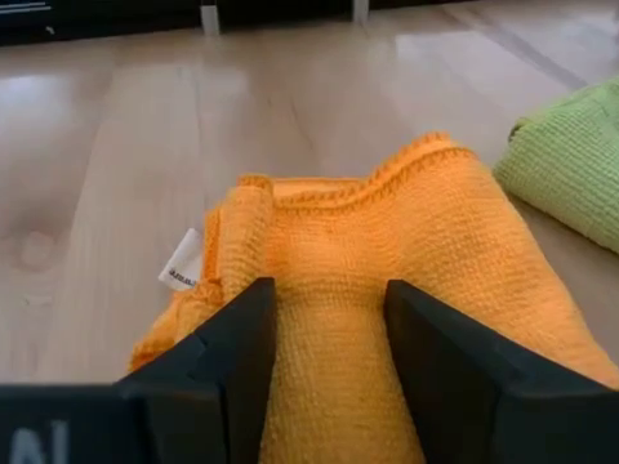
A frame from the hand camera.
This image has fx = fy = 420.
Left or right of the gripper: the orange cloth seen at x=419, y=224? Tell me briefly.
Should be right.
Let me know the depth of the orange cloth. Tell me briefly.
Approximately 11.4 centimeters.
how to center the jaws on the green towel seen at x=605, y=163? left or right, up or down, how much
Reply in plain English.
9.4 centimeters to the right and 2.9 centimeters up, then it's aligned.
i need the depth for the green towel
Tell me briefly.
I'd say 14.1 centimeters.
Looking through the wrist camera, do I go up or down to face the orange cloth head-on? Tell me briefly.
Up, in the image.
